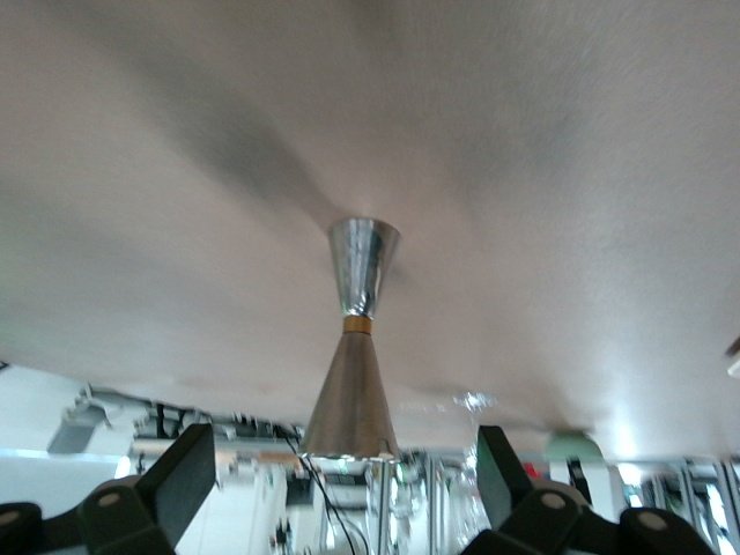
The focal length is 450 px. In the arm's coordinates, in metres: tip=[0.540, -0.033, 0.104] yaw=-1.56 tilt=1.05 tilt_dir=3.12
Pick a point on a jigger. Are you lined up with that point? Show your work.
Jigger: at (359, 346)
Spot straight below the gripper: (361, 197)
Gap right in the picture: about 0.001 m
Gap up in the picture: about -0.033 m
Picture right, in the arm's axes = (cos(yaw), sin(yaw)) = (cos(-1.56), sin(-1.56)) = (0.011, -1.000)
Picture up, in the arm's axes = (-sin(yaw), cos(yaw)) = (1.000, 0.011)
Move = gap right * picture right + gap up * picture up = 0.001 * (0.011, -1.000) + (-0.033) * (1.000, 0.011) = (-0.033, -0.001) m
Goal = tip + move = (0.540, -0.033) + (-0.033, -0.001) = (0.507, -0.034) m
Distance to move = sqrt((-0.033)^2 + (-0.001)^2) = 0.033 m
Lined up (within 0.02 m)? 0.033 >= 0.02, so no
